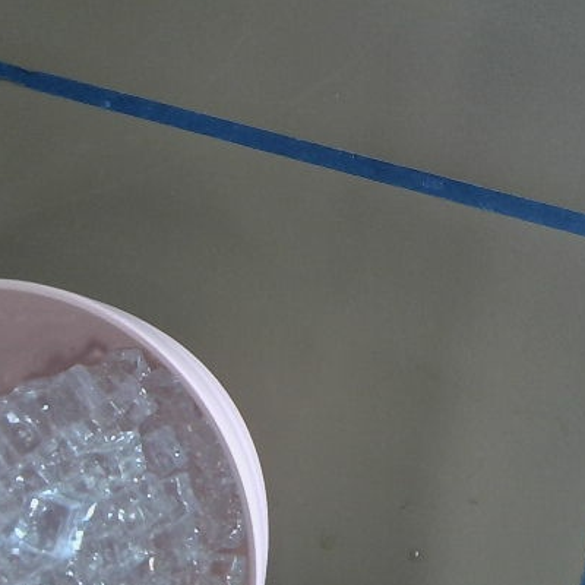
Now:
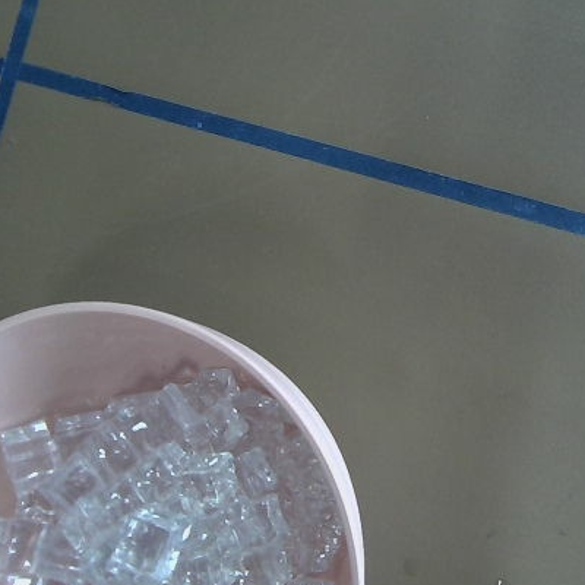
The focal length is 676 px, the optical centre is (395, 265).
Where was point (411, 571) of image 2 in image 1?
[326, 544]
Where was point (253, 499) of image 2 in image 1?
[162, 478]
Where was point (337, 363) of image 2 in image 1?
[250, 342]
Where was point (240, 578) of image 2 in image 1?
[150, 556]
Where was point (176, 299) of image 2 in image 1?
[86, 280]
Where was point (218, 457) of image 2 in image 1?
[124, 435]
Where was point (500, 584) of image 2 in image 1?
[414, 554]
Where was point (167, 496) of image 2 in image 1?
[71, 476]
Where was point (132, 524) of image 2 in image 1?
[33, 503]
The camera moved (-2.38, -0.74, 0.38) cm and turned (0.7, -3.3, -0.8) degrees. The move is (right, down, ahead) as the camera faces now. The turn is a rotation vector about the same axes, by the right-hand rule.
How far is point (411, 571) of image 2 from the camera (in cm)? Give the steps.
In image 1: (326, 544)
Lens distortion: small
Corrected for the turn = (326, 544) rotated by (-0.7, 3.3, 0.8) degrees = (361, 552)
Disparity in x = 361 - 411 = -50 px
Pixels from centre = 361 - 395 = -34 px
Depth = (focal length · move right - pixels from centre · move ahead) / disparity = (676 · (-2.38) - (-34) · 0.38) / (-50) = (-1608.88 - (-12.92)) / (-50) = -1595.96 / (-50) = 31.9 cm
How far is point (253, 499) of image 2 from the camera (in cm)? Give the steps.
In image 1: (162, 478)
Lens distortion: small
Corrected for the turn = (162, 478) rotated by (-0.7, 3.3, 0.8) degrees = (201, 480)
Disparity in x = 201 - 253 = -52 px
Pixels from centre = 201 - 395 = -194 px
Depth = (focal length · move right - pixels from centre · move ahead) / disparity = (676 · (-2.38) - (-194) · 0.38) / (-52) = (-1608.88 - (-73.72)) / (-52) = -1535.16 / (-52) = 29.5 cm
